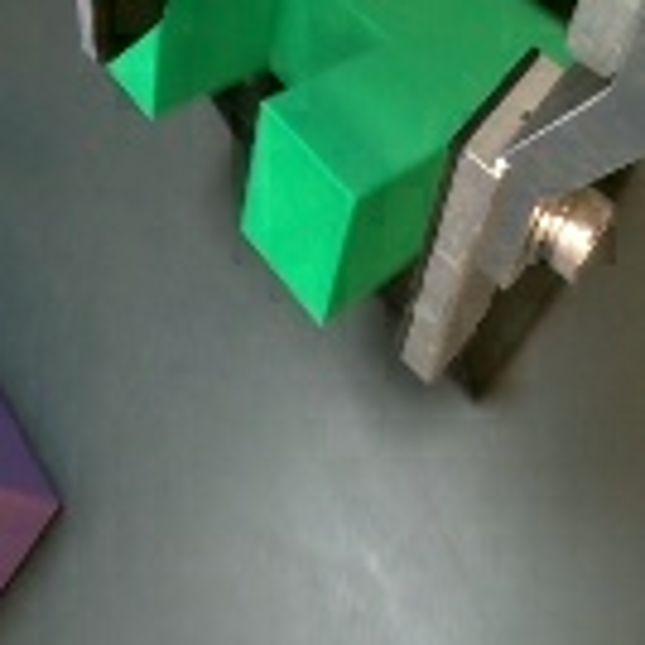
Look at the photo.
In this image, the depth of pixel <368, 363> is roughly 25.3 centimetres.
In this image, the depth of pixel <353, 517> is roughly 24.3 centimetres.
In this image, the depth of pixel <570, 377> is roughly 23.6 centimetres.
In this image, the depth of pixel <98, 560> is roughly 26.2 centimetres.
